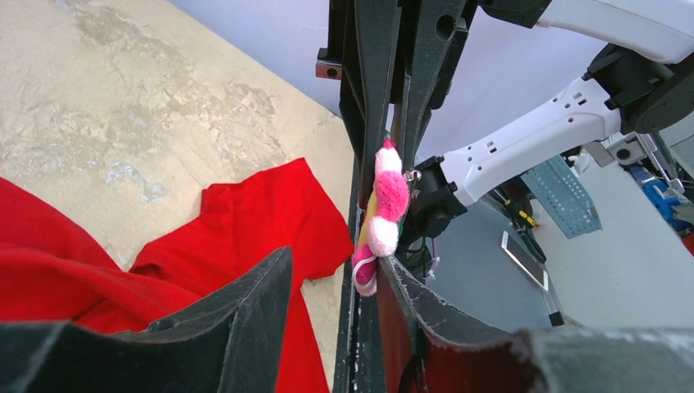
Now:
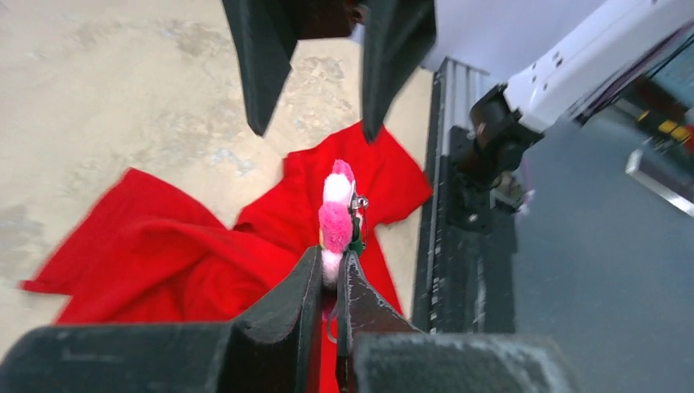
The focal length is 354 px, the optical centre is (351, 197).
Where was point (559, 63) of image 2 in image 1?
[493, 150]
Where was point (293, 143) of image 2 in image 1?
[215, 174]
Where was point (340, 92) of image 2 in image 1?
[269, 128]
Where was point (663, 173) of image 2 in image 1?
[523, 250]
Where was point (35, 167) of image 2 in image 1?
out of view
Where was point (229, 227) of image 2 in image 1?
[125, 267]
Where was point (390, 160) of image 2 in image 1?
[317, 209]
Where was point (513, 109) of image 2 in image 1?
[449, 181]
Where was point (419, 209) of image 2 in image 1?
[342, 265]
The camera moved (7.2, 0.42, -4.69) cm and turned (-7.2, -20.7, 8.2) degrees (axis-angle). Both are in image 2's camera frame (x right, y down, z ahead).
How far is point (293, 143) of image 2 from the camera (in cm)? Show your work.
Match in image 1: (215, 174)
Lens distortion: small
Corrected for the turn = (215, 174) rotated by (7.2, 20.7, -8.2) degrees = (343, 141)
Shift in x = 343 - 293 = 50 px
Pixels from centre = 343 - 351 = -8 px
Depth = (focal length · move right - pixels from centre · move ahead) / shift = (354 · 7.2 - (-8) · (-4.69)) / 50 = (2548.8 - 37.52) / 50 = 2511.28 / 50 = 50.2 cm
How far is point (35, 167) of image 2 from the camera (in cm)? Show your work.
Match in image 1: out of view, so can't triangulate
Depth by eye ≈ 38.7 cm
